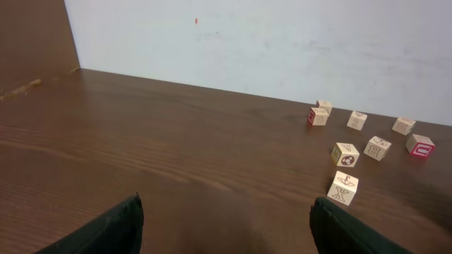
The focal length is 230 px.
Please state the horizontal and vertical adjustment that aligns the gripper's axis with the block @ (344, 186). 157 mm right, then 134 mm down
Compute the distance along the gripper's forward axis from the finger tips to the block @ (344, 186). 170 mm
